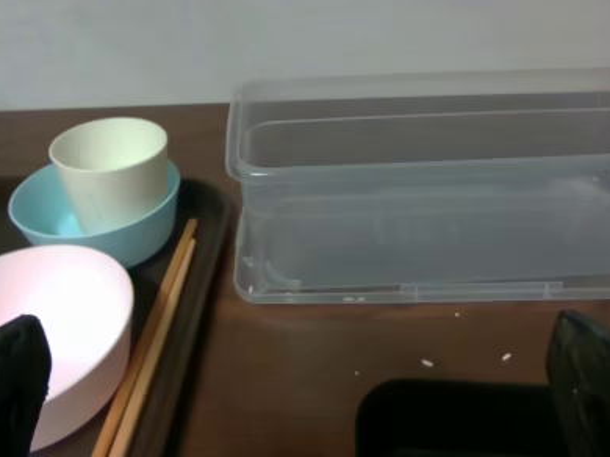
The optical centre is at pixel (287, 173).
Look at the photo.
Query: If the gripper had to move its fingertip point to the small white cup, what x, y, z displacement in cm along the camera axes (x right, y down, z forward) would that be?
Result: (-13.0, -5.0, 27.6)
